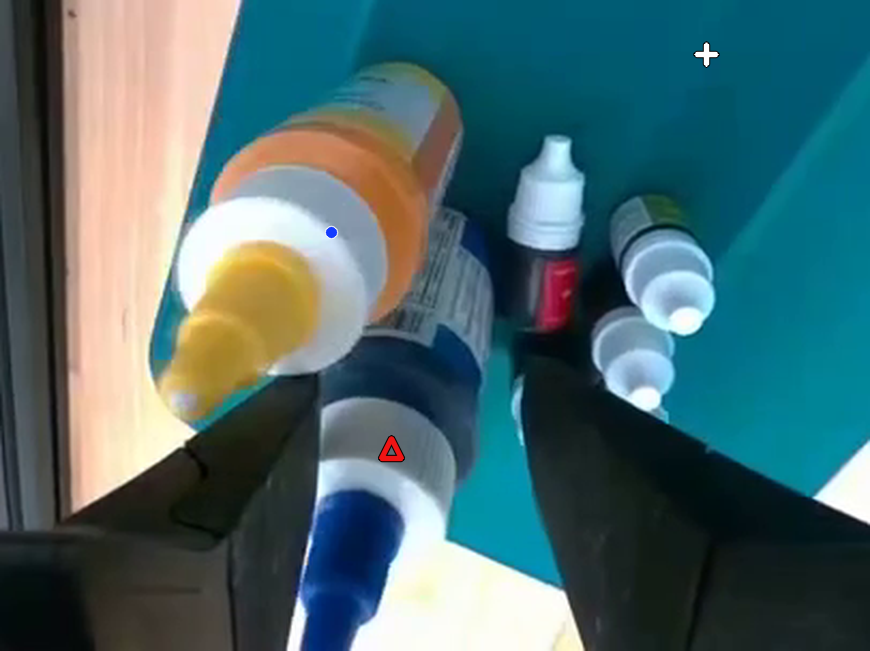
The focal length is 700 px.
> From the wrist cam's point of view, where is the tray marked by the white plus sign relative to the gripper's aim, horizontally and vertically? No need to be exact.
7 centimeters to the right; 5 centimeters up
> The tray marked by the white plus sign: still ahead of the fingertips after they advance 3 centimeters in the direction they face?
yes
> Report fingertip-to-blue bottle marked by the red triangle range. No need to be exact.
1 centimeter
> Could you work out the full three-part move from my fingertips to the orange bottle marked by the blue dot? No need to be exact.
1 centimeter to the left; 3 centimeters up; 1 centimeter back
